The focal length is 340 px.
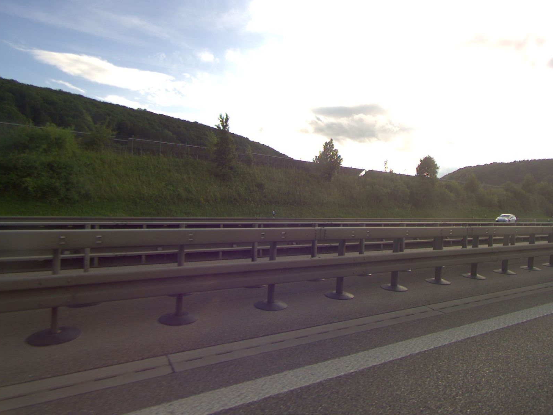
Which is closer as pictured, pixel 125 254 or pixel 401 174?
pixel 125 254

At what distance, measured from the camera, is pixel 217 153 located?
111ft

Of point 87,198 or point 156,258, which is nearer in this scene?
point 156,258

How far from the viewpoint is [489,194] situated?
2651 inches

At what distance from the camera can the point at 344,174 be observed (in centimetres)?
4843

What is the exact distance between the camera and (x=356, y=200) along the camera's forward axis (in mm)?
42465

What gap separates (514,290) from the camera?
6.22 metres

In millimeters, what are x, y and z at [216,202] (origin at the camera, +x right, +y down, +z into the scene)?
(-5360, -453, 30821)

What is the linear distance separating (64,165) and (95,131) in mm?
6512

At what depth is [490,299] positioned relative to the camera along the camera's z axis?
18.1 feet

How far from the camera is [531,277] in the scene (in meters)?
7.44

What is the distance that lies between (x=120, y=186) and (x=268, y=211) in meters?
12.6

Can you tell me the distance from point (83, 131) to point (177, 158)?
843 cm

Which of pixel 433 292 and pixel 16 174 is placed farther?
pixel 16 174

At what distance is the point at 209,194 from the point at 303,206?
10129 mm

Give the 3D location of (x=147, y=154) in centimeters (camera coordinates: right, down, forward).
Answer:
(-1221, -485, 3314)

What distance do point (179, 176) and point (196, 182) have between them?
1.53 m

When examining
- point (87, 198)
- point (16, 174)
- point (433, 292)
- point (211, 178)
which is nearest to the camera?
point (433, 292)

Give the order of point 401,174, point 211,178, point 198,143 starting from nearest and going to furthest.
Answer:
point 211,178, point 198,143, point 401,174

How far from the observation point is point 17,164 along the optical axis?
2341cm

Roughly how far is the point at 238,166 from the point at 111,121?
12.6m

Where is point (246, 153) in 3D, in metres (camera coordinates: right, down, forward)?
(-3.36, -5.96, 39.43)

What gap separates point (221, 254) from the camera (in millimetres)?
6215
